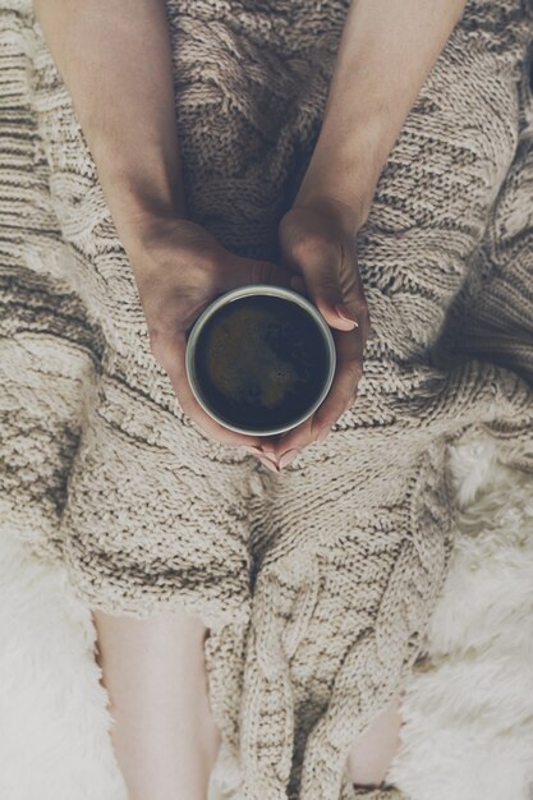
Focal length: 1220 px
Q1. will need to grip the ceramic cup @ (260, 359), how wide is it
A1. 3.3 inches, roughly.

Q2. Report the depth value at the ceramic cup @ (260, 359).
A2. Roughly 27.2 inches.

